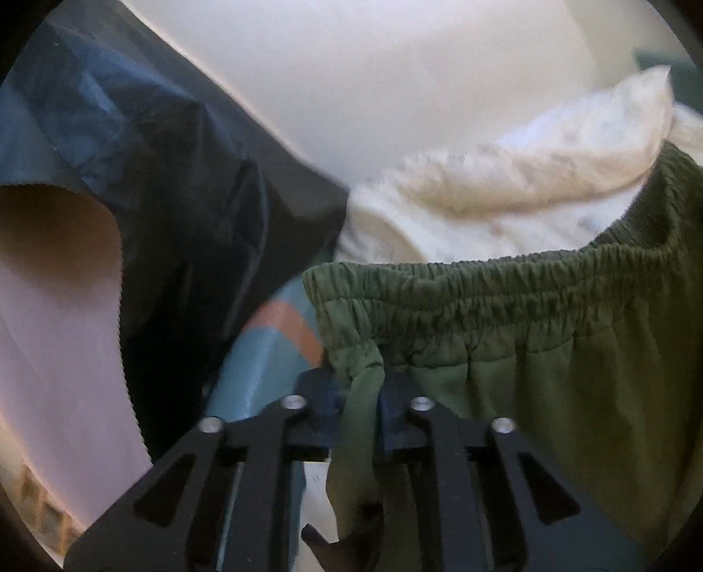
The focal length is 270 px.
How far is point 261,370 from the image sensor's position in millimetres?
300

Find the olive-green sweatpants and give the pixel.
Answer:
(527, 352)

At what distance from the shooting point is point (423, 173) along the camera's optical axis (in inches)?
21.37

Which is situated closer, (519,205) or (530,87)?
(519,205)

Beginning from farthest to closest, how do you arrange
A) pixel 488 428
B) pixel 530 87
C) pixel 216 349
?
1. pixel 530 87
2. pixel 216 349
3. pixel 488 428

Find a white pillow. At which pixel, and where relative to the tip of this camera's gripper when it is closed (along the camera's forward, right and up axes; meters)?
(549, 163), offset (0.244, 0.374, 0.262)

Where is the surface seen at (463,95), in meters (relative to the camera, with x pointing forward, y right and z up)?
(0.753, 0.404, 0.686)

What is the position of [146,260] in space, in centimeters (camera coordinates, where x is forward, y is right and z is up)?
(32.0, -31.2, 3.4)

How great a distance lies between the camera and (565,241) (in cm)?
32.4

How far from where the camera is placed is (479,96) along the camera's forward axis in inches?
29.31

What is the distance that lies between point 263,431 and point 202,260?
378mm

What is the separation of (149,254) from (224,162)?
191mm

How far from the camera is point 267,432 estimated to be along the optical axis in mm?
61

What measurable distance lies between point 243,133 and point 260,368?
1.542 ft

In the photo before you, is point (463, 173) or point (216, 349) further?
point (463, 173)

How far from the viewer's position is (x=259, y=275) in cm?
40.3

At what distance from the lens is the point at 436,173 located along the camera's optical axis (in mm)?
530

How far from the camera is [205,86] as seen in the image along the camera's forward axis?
50.9cm

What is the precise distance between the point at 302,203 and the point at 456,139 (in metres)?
0.713
